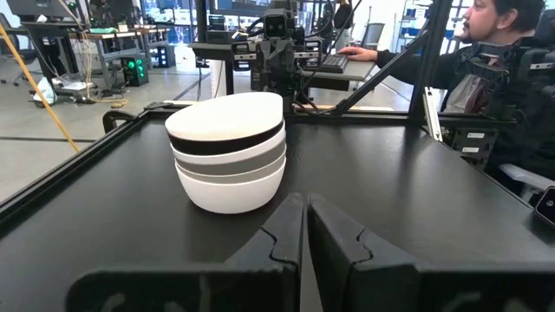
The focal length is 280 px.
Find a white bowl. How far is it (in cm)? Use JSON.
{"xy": [230, 198], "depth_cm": 36.2}
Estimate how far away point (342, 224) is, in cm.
7.7
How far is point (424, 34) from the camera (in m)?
0.684
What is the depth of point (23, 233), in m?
0.345
